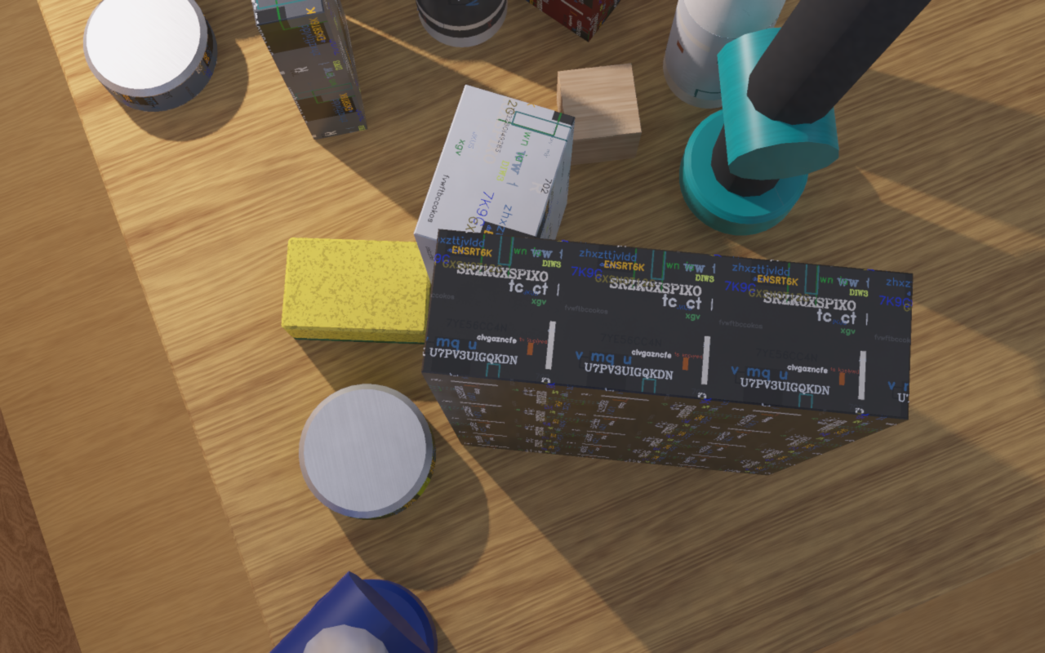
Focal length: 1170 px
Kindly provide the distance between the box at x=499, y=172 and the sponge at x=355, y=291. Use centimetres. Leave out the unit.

16

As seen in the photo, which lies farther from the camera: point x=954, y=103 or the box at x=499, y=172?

point x=954, y=103

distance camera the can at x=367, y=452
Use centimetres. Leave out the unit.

73

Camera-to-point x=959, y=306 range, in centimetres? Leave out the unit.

79

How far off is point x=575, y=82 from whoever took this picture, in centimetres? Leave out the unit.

77

